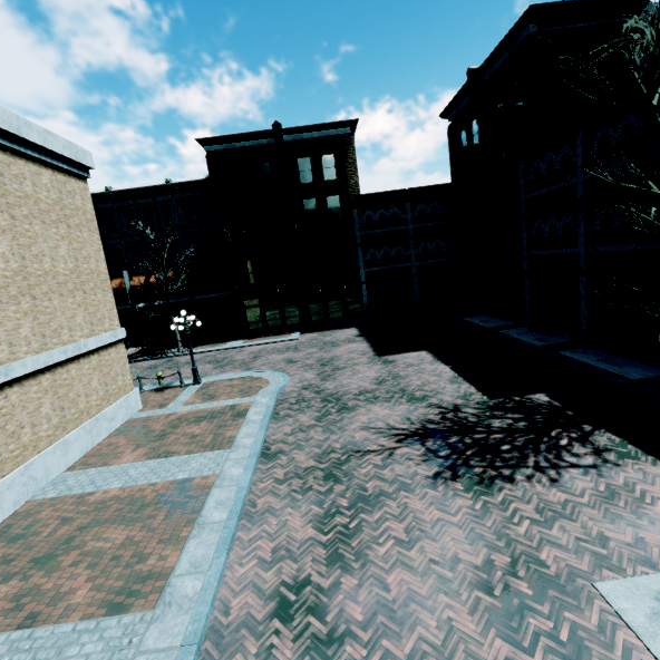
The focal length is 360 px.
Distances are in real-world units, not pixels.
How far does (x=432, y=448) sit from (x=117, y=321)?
42.3 feet

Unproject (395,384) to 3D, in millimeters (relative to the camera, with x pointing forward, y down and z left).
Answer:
(14487, 2176, -2653)

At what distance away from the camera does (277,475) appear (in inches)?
361

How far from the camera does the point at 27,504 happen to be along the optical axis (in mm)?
9210

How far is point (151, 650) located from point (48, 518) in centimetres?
532

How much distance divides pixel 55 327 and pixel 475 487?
12.7 meters

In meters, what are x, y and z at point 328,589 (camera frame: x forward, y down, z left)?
(5.82, 4.14, 0.02)

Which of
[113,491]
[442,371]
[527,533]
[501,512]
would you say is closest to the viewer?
[527,533]

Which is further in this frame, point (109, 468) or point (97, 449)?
point (97, 449)

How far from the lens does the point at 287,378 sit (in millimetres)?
16997

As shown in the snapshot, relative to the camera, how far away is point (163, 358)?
2593cm

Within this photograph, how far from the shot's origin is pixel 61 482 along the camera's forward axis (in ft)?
32.9

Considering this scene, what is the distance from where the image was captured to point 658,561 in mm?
5523

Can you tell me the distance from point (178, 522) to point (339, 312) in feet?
71.9

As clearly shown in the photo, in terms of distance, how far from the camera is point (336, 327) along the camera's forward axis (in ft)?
95.7

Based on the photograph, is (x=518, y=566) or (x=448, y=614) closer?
(x=448, y=614)

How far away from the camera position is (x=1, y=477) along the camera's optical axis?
8859mm

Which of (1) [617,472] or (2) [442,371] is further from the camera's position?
(2) [442,371]

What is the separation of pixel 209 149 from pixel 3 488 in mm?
24031

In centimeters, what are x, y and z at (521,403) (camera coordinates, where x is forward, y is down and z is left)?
(1133, 230, -605)

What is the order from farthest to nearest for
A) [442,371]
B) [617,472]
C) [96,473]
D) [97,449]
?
1. [442,371]
2. [97,449]
3. [96,473]
4. [617,472]

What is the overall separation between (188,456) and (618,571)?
387 inches

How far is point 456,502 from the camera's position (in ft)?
24.2
